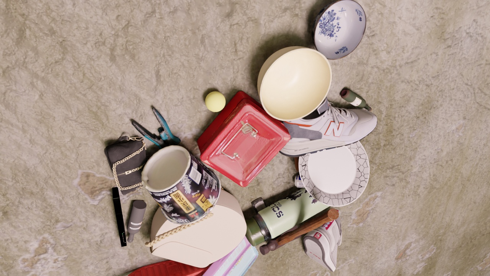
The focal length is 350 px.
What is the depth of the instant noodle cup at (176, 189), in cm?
69.9
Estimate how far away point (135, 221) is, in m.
0.781
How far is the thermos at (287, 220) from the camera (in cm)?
90.5
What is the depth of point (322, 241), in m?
1.010
